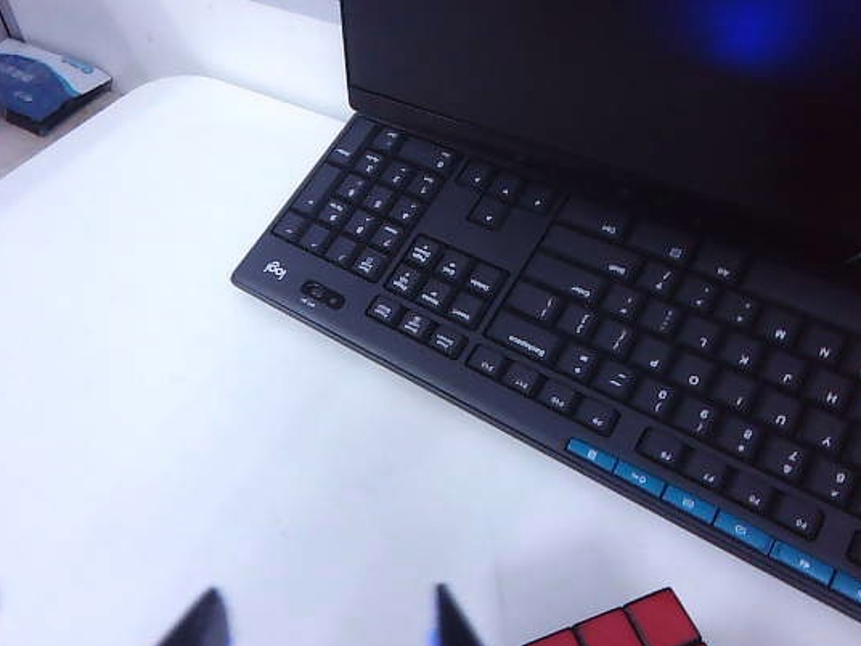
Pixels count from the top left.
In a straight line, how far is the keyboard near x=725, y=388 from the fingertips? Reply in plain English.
Roughly 28.9 centimetres.

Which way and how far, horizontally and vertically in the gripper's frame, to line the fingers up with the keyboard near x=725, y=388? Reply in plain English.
The gripper should go 15.4 centimetres to the right and 12.7 centimetres down.

